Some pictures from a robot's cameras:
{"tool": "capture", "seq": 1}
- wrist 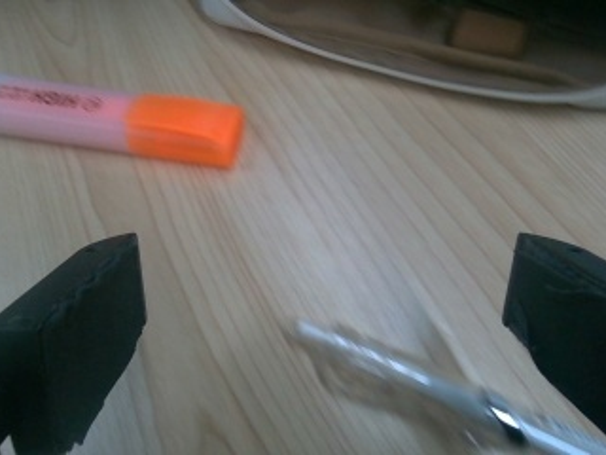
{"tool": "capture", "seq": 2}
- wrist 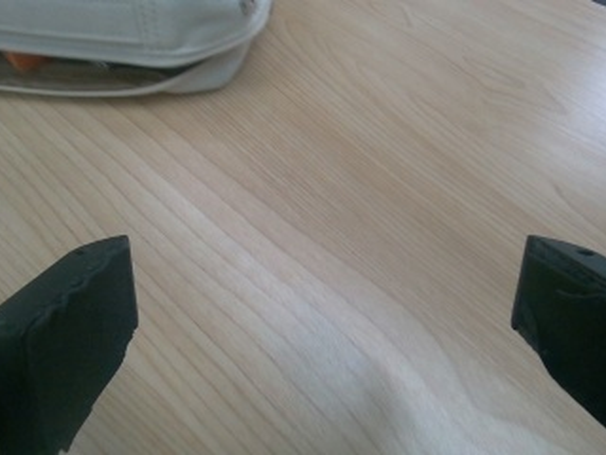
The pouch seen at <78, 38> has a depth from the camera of 0.17 m.
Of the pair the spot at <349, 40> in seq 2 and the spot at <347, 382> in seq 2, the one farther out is the spot at <349, 40> in seq 2.
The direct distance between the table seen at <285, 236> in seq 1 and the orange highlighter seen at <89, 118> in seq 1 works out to 0.08 m.
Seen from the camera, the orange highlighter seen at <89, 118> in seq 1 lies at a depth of 0.15 m.
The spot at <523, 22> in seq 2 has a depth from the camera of 0.26 m.
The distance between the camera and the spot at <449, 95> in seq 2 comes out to 0.22 m.
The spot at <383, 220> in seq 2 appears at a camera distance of 0.18 m.
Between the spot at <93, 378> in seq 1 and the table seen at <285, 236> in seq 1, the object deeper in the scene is the table seen at <285, 236> in seq 1.
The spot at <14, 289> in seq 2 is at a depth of 0.15 m.
